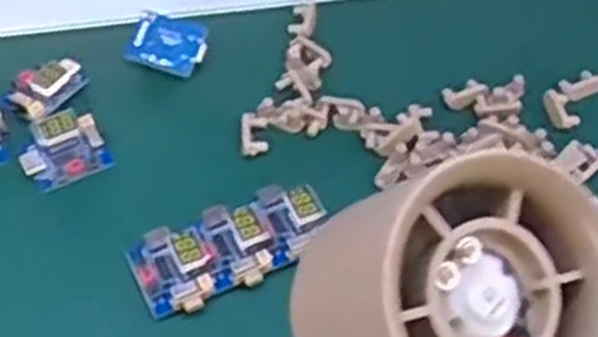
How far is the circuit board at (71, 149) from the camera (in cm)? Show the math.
Endpoints: (20, 166), (101, 133)
True size ≈ 3.2 cm
Size in pixels = √((101 − 20)² + (166 − 133)²) = 87 px
Focal length ≈ 970 px
Distance from the camera = focal length × true size / size in pixels = 970 × 3.2 / 87 = 35.7 cm
